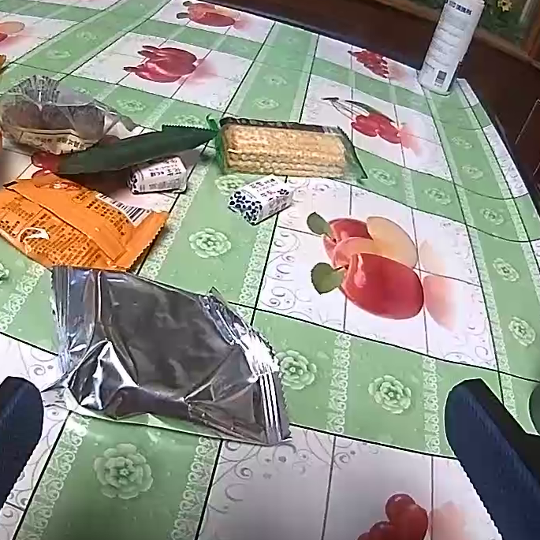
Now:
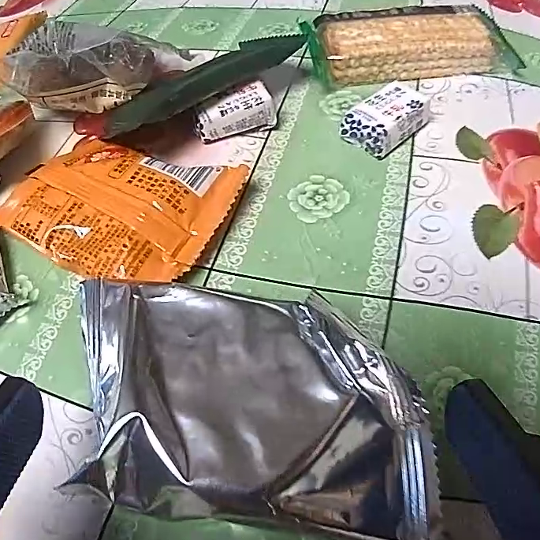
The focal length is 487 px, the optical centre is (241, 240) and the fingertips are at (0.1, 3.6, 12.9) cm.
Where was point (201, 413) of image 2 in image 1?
[144, 347]
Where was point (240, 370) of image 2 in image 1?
[168, 327]
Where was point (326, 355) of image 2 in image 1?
[221, 326]
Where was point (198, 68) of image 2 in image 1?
[134, 138]
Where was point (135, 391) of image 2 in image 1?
[103, 328]
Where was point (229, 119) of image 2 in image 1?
[155, 179]
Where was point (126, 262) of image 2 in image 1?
[83, 259]
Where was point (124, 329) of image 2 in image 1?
[92, 294]
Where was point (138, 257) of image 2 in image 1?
[91, 257]
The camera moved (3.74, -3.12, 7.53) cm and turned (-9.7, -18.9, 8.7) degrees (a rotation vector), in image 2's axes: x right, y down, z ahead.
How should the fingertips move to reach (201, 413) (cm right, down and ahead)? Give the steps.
Match in image 1: (144, 347)
Lens distortion: small
Corrected for the turn = (144, 347) rotated by (9.7, 18.9, -8.7) degrees = (317, 263)
Parallax in y = 263 - 413 = -150 px
Pixels from centre = 263 - 240 = 23 px
Depth = (focal length · move down - pixels from centre · move ahead) / parallax = (487 · (-3.12) - 23 · 7.53) / (-150) = (-1519.44 - 173.19) / (-150) = -1692.63 / (-150) = 11.3 cm
Right of the camera ≈ -1.0 cm
Down from the camera ≈ 4.2 cm
From the fingertips = (right, down, depth) - fingertips = (-1.0, 4.2, 11.3) - (0.1, 3.6, 12.9) = (-1.1, 0.6, -1.6) cm
Would the fingertips close on that exact spot? yes
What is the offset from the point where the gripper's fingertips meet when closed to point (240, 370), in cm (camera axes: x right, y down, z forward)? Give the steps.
Match in image 1: (168, 327)
Lens distortion: small
Corrected for the turn = (168, 327) rotated by (9.7, 18.9, -8.7) degrees = (338, 241)
Parallax in y = 241 - 370 = -129 px
Pixels from centre = 241 - 240 = 1 px
Depth = (focal length · move down - pixels from centre · move ahead) / parallax = (487 · (-3.12) - 1 · 7.53) / (-129) = (-1519.44 - 7.53) / (-129) = -1526.97 / (-129) = 11.8 cm
Right of the camera = (x - centre x) · depth / focal length = (240 - 241) · 11.8 / 487 = 0.0 cm
Down from the camera = (y - centre y) · depth / focal length = (370 - 240) · 11.8 / 487 = 3.1 cm
From the fingertips = (right, down, depth) - fingertips = (0.0, 3.1, 11.8) - (0.1, 3.6, 12.9) = (-0.1, -0.5, -1.1) cm
Would the fingertips close on that exact spot? yes
